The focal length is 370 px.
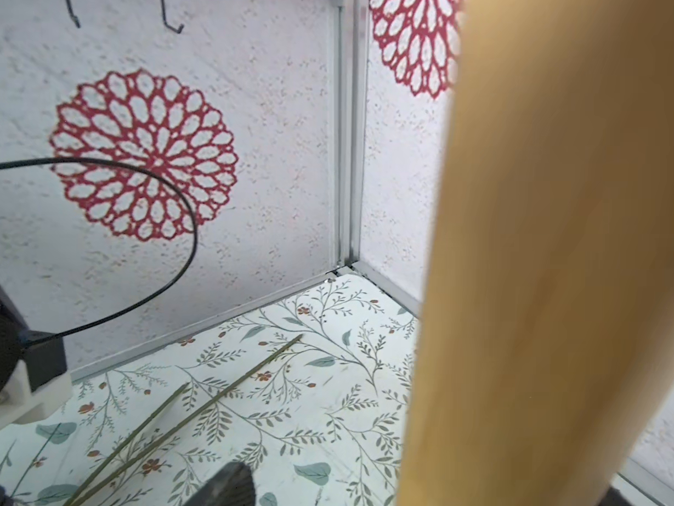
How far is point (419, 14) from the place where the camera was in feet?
1.346

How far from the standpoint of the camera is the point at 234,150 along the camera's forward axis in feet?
1.598

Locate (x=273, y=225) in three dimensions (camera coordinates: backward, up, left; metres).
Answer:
(-0.560, 0.036, 0.085)

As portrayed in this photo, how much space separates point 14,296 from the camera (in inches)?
16.90

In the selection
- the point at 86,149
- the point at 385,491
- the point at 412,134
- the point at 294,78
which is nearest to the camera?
the point at 385,491

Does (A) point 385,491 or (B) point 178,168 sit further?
(B) point 178,168

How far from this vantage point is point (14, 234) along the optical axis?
410 mm

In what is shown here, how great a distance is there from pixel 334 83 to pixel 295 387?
0.366 m

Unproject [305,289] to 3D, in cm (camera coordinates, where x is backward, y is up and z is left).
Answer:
(-54.9, -5.0, 4.1)

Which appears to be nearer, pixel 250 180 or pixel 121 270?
pixel 121 270

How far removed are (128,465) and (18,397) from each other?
10.8 cm

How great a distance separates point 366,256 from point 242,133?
24.6 cm

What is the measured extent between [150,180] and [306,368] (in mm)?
257

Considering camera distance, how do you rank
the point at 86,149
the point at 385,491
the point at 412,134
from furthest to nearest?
1. the point at 412,134
2. the point at 86,149
3. the point at 385,491

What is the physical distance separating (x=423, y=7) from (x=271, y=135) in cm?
22.9

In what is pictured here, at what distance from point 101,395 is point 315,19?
0.444 metres

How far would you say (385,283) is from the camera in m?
0.553

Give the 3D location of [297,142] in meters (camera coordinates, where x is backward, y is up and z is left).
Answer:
(-0.528, 0.138, 0.048)

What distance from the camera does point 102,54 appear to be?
38.7 cm

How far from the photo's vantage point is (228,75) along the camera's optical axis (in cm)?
45.0

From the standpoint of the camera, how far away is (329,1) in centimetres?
47.3

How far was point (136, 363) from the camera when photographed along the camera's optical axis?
1.396ft

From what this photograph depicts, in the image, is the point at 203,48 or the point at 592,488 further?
the point at 203,48
